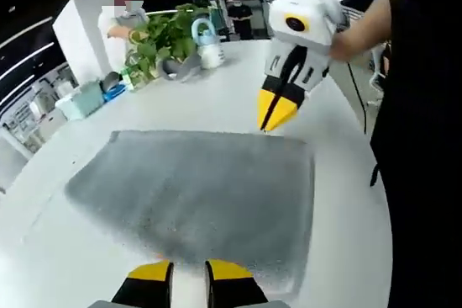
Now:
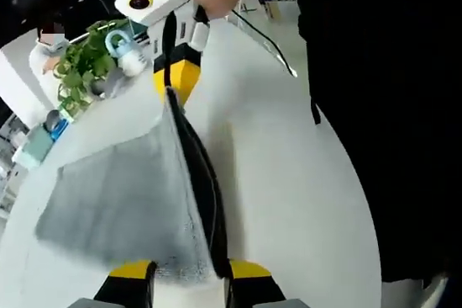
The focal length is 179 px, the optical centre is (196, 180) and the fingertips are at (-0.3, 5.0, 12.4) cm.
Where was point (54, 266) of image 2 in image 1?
[76, 228]
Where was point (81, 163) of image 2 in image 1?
[142, 135]
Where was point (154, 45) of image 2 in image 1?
[270, 62]
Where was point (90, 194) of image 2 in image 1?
[148, 170]
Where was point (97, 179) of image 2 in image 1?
[163, 159]
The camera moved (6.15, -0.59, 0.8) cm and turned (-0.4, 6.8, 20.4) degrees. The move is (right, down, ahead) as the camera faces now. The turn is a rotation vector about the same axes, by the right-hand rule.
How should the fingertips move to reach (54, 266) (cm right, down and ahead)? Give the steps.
In image 1: (76, 228)
Lens distortion: too large to triangulate
Depth by eye ≈ 19.0 cm
Right of the camera ≈ -22.5 cm
Down from the camera ≈ 13.7 cm
Offset = (right, down, depth) − fingertips = (-22.5, 13.7, 19.0) − (-0.3, 5.0, 12.4) = (-22.2, 8.7, 6.6) cm
Would the fingertips close on that exact spot? no
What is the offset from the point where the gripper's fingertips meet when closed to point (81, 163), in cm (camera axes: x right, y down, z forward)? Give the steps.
In image 1: (142, 135)
Lens distortion: too large to triangulate
Depth by eye ≈ 27.4 cm
Right of the camera ≈ -20.6 cm
Down from the camera ≈ -3.0 cm
Offset = (right, down, depth) − fingertips = (-20.6, -3.0, 27.4) − (-0.3, 5.0, 12.4) = (-20.3, -8.0, 15.0) cm
Would the fingertips close on that exact spot? no
